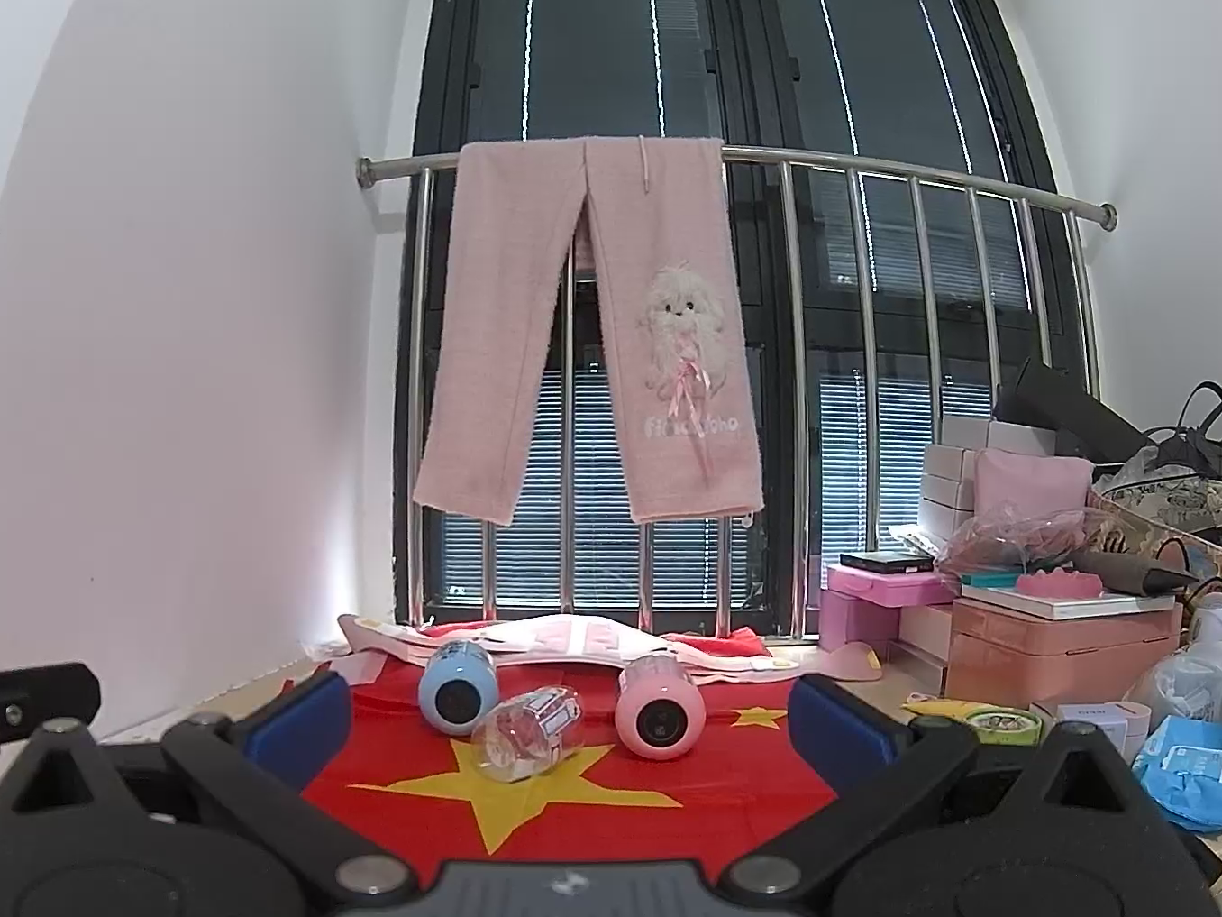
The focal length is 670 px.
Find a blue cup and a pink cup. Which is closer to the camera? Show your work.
Blue cup: at (457, 688), depth ≈ 62.3 cm
Pink cup: at (661, 709), depth ≈ 55.8 cm
Compare the depths: 55.8 < 62.3
Answer: pink cup
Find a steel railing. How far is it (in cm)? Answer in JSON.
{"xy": [401, 167], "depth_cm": 109.0}
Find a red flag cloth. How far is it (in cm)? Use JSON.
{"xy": [406, 785], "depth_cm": 49.4}
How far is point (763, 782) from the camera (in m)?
0.50
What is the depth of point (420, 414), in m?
1.12
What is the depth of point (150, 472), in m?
0.60
